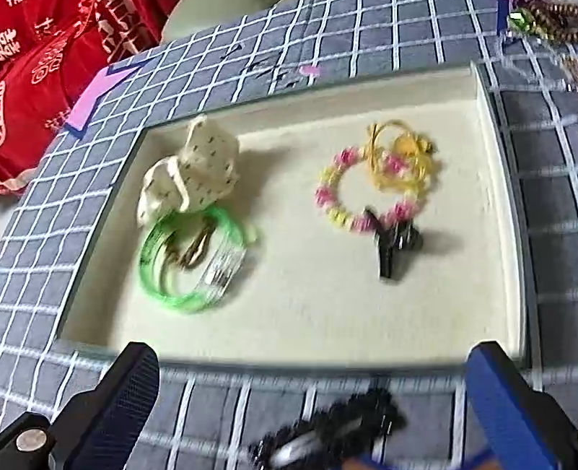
Question: Which is the more faraway one, the point at column 555, row 168 or the point at column 296, row 49?
Answer: The point at column 296, row 49.

Question: Which is the more faraway one, the point at column 35, row 376 or the point at column 256, row 403?
Answer: The point at column 35, row 376.

Question: Which is the more faraway one, the point at column 432, row 423 or the point at column 493, row 224?
Answer: The point at column 493, row 224.

Question: How far away from the viewer does the point at column 478, row 170 sit?
Answer: 26.4 centimetres.

